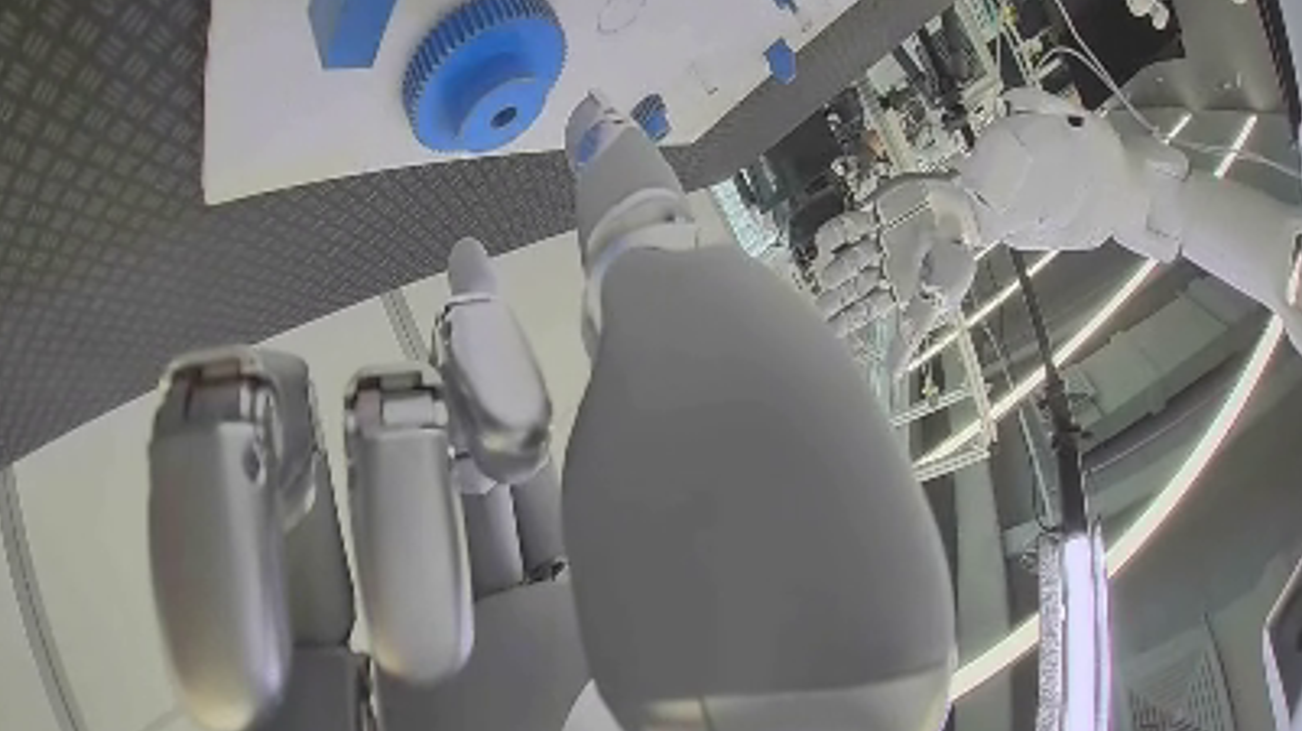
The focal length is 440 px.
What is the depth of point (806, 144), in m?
1.677
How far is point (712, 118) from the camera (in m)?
0.360
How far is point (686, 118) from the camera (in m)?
0.325
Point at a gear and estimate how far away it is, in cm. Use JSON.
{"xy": [485, 69], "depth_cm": 12.1}
